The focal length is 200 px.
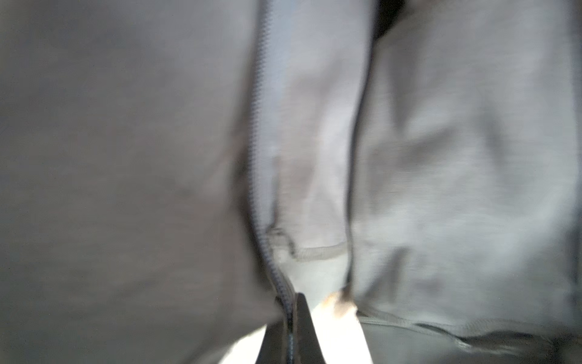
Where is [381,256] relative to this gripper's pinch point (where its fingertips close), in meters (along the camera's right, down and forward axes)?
(0.065, -0.010, 0.045)

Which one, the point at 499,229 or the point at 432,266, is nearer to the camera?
the point at 499,229

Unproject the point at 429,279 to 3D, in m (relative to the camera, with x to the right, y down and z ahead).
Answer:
(0.089, 0.051, 0.127)

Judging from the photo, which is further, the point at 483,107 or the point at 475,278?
the point at 475,278

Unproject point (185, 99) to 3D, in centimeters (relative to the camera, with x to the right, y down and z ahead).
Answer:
(-3.2, -2.7, 6.4)

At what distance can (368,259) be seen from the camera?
14.8 centimetres

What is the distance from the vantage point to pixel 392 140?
111 millimetres

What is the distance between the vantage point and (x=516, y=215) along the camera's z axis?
3.78 inches

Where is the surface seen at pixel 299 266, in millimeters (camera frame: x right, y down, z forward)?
(7, 39, 113)

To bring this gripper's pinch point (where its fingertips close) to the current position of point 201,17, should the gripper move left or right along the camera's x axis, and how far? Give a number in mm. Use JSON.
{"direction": "left", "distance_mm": 25}

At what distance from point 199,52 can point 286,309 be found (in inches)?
3.67

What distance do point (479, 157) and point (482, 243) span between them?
0.042 metres

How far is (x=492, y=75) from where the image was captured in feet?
0.285

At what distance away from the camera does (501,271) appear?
107 millimetres

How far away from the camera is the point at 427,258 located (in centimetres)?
12.2

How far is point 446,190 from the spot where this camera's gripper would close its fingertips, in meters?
0.097

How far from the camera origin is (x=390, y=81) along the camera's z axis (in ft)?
0.357

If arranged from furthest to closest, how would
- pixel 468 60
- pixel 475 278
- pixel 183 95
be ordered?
pixel 475 278 > pixel 468 60 > pixel 183 95

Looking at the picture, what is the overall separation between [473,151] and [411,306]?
0.107m

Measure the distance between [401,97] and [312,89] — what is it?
1.94 inches

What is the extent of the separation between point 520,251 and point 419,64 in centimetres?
10.1

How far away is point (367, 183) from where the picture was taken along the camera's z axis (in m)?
0.125

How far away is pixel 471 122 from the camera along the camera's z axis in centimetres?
9.2

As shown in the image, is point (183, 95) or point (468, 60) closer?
point (183, 95)

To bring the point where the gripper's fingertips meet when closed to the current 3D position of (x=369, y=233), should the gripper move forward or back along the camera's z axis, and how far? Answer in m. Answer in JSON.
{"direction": "forward", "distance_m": 0.042}

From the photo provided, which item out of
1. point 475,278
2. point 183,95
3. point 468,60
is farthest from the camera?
point 475,278

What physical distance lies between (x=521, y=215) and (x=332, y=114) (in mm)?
100
